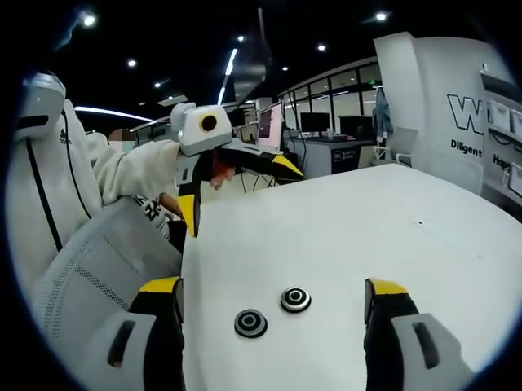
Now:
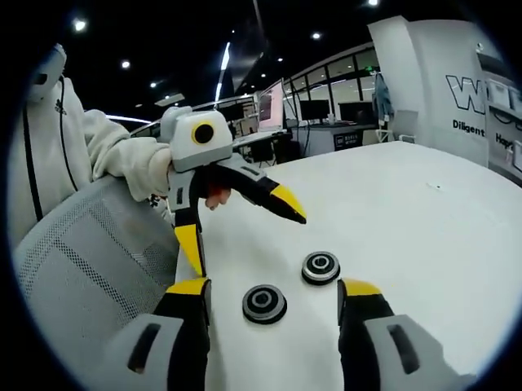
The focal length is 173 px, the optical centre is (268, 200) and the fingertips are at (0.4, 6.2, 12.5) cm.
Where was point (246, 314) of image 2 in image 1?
[237, 330]
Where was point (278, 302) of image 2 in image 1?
[260, 323]
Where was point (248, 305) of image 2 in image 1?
[238, 324]
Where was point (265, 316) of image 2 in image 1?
[251, 332]
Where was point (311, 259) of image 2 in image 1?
[288, 292]
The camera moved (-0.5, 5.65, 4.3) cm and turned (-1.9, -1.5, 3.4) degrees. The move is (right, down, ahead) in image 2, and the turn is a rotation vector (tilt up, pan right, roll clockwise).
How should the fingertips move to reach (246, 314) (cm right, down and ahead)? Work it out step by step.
Same point in image 1: (237, 330)
Lens distortion: too large to triangulate
Depth ~ 13.8 cm
Right of the camera ~ -2.1 cm
Down from the camera ~ 10.8 cm
Offset = (right, down, depth) - fingertips = (-2.1, 10.8, 13.8) - (0.4, 6.2, 12.5) = (-2.5, 4.6, 1.3) cm
Would closing now pinch that exact spot? no
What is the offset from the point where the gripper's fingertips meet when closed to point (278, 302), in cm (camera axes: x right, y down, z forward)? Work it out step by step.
Same point in image 1: (260, 323)
Lens distortion: too large to triangulate
Depth ~ 14.2 cm
Right of the camera ~ 0.9 cm
Down from the camera ~ 9.6 cm
Offset = (right, down, depth) - fingertips = (0.9, 9.6, 14.2) - (0.4, 6.2, 12.5) = (0.5, 3.4, 1.7) cm
Would closing now pinch that exact spot? no
